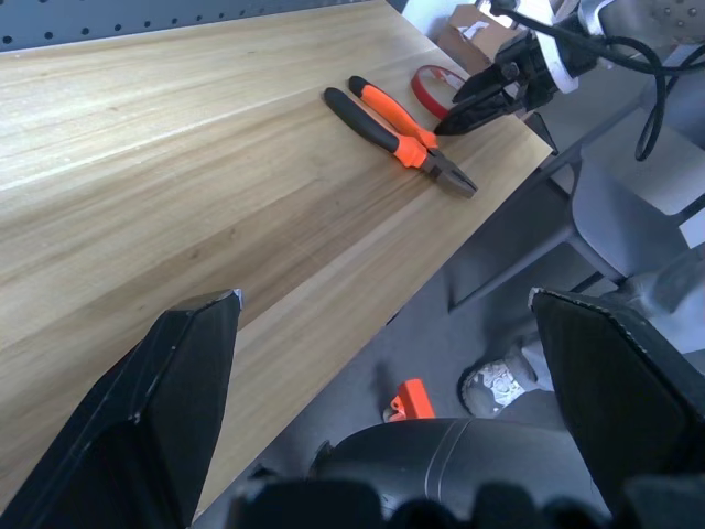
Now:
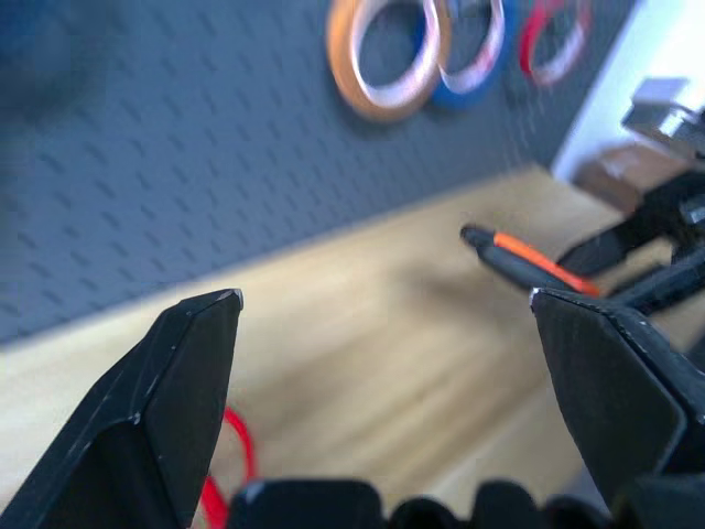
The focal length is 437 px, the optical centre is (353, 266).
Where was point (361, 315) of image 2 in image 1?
[115, 150]
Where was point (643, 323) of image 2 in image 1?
on the gripper
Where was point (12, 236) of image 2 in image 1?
out of view
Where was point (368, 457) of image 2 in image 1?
[105, 333]
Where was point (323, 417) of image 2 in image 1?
[37, 285]
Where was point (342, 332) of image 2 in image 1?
[80, 171]
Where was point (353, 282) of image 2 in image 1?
[104, 104]
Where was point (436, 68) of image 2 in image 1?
out of view
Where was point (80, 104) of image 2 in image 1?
out of view
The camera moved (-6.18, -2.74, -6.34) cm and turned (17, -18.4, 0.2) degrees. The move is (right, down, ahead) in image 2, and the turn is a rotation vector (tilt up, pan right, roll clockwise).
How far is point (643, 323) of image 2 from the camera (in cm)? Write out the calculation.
In image 1: it moves with the camera, so can't triangulate
Depth by eye ≈ 7.6 cm
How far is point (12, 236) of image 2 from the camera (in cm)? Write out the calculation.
In image 1: out of view, so can't triangulate
Depth by eye ≈ 27.5 cm
